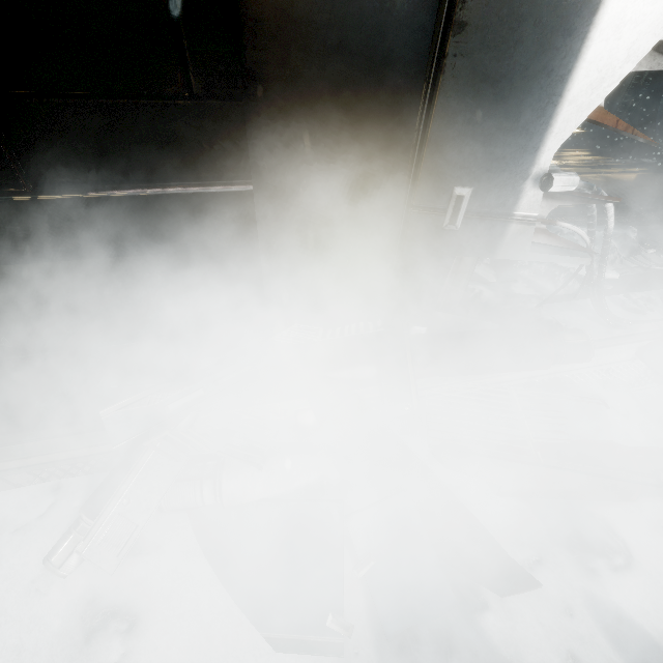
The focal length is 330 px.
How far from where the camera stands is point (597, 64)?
1.50 meters

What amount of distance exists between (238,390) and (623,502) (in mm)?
2565

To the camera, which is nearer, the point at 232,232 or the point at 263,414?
the point at 232,232

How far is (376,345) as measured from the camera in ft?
7.98

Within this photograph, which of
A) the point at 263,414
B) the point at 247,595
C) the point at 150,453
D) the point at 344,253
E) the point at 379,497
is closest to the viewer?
the point at 247,595

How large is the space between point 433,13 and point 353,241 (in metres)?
1.29

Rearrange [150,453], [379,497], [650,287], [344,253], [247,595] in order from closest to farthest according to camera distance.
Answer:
1. [247,595]
2. [150,453]
3. [379,497]
4. [344,253]
5. [650,287]

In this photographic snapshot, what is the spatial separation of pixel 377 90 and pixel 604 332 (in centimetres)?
280

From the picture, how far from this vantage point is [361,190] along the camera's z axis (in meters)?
2.24

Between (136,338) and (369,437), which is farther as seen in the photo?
(136,338)

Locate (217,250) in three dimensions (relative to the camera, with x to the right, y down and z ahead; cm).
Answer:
(-72, -51, 208)

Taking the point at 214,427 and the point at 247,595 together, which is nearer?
the point at 247,595

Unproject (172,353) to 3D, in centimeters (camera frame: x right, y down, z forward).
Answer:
(-108, 15, 226)

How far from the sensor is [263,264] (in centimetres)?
252

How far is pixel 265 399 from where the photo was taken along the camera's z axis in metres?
2.28

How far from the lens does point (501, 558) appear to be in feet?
5.75

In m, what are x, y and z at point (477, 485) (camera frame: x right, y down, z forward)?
(0.92, 0.98, 2.11)

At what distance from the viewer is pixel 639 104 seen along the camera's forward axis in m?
9.14

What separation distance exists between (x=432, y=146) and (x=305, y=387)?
5.48 feet

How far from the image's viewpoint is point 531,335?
2.58 meters

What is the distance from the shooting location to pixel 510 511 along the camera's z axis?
2012 millimetres

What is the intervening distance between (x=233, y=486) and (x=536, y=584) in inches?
64.0

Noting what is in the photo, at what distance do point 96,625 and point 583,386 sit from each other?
354cm
